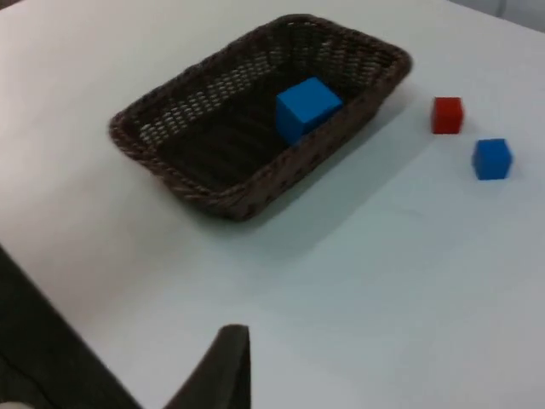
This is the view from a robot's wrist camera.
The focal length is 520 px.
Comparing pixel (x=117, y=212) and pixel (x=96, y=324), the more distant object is pixel (x=117, y=212).
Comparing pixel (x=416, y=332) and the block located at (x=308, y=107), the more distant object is the block located at (x=308, y=107).
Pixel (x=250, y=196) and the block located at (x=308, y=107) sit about 12.3 centimetres from each other.
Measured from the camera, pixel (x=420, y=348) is 41.3 centimetres away.
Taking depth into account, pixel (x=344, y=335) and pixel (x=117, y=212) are 26.0 centimetres apart.
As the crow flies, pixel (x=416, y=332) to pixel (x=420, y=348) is 1.3 centimetres.
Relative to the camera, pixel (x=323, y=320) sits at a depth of 43.4 centimetres.
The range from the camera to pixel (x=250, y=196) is 45.9 centimetres.
